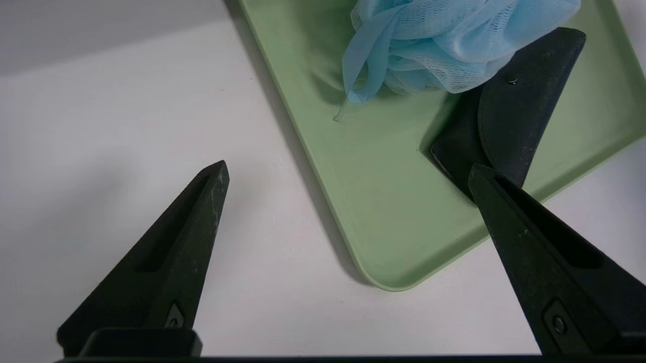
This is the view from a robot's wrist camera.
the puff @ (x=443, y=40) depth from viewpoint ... 18.6 centimeters.
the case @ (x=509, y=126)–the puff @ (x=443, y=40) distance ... 10.0 centimeters.
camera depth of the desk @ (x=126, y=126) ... 19.6 centimeters.
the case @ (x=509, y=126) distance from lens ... 24.4 centimeters.
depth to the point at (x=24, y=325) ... 16.9 centimeters.
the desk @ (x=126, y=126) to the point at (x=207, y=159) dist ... 5.1 centimeters.
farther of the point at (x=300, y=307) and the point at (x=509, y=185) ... The point at (x=300, y=307).
